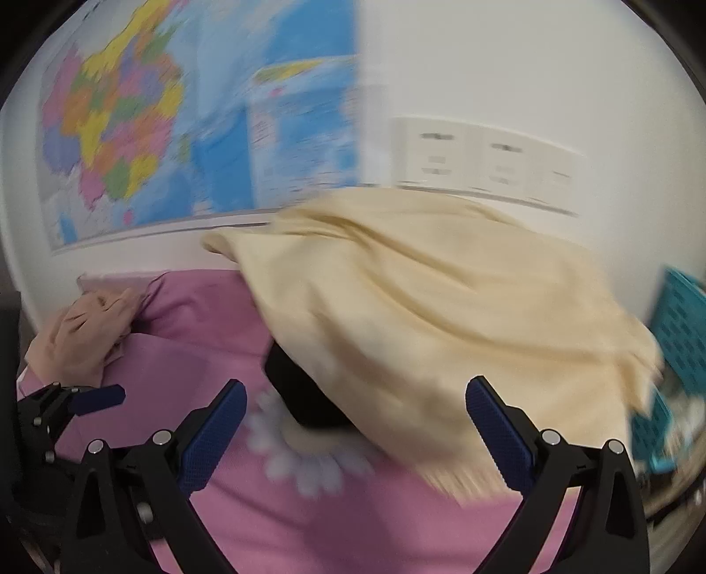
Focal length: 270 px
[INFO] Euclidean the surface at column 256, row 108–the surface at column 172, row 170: 160 millimetres
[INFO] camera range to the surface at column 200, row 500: 164 millimetres
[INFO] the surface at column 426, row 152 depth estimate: 278 millimetres
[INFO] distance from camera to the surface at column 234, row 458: 205 millimetres
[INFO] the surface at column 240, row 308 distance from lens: 384 millimetres
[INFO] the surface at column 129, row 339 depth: 324 millimetres
